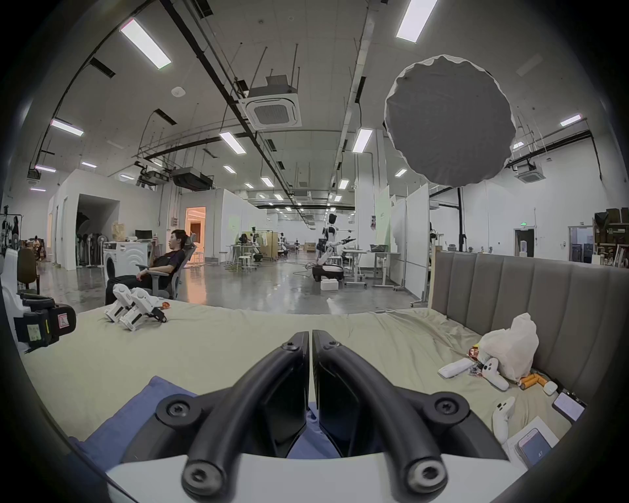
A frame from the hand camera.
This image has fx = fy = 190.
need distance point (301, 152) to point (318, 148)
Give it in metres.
0.67
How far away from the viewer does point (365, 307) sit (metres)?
2.49
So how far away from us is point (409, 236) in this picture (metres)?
3.11
